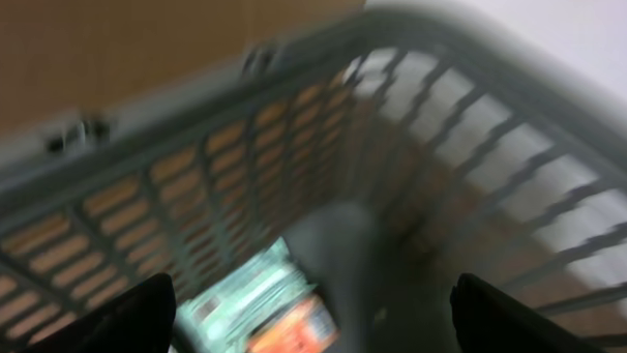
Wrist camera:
What is the depth gap between the gripper fingertips and the green packet, along the approach direction only, in m? 0.152
To have my jaws aim straight at the green packet, which way in my camera view: up or down? down
Tell me whether the green packet is left or right of the end effector. left
